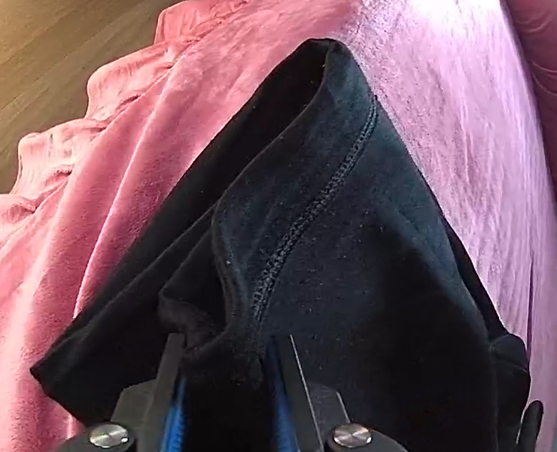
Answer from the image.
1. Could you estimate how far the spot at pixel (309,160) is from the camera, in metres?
0.163
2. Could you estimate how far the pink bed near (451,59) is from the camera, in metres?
0.416
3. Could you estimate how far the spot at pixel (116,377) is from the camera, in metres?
0.123
